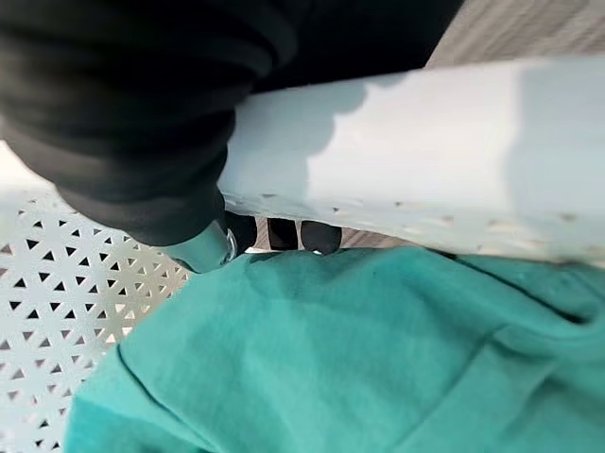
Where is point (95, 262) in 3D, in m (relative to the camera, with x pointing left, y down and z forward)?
(0.108, 0.012, 0.169)

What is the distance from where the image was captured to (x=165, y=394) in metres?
0.105

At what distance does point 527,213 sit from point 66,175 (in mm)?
84

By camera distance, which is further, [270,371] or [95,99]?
[270,371]

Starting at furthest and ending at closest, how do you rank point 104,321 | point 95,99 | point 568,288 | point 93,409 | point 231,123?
point 104,321
point 93,409
point 568,288
point 231,123
point 95,99

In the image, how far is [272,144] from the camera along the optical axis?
6.9 cm

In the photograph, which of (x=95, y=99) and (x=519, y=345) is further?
(x=519, y=345)

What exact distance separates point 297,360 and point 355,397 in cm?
2.1

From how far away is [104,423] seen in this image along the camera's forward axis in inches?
4.58

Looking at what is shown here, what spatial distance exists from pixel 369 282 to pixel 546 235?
45 millimetres

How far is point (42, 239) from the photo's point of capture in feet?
0.486

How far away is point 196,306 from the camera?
0.386 feet

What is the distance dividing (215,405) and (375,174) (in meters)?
0.091

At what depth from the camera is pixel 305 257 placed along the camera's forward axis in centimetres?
10.9

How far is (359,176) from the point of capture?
0.208 feet

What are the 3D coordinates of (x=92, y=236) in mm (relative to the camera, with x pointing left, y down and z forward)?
(108, -3, 166)

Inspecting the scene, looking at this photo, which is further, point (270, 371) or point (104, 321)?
point (104, 321)

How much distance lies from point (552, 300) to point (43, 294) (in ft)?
0.690

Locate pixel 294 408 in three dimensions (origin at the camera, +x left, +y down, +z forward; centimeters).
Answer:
(-0.2, 5.4, 9.6)

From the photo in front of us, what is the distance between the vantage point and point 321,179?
0.068 m

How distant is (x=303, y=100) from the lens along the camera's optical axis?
0.064 metres

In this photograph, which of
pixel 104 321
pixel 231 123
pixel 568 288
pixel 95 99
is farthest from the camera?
pixel 104 321

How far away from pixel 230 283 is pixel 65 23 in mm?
91
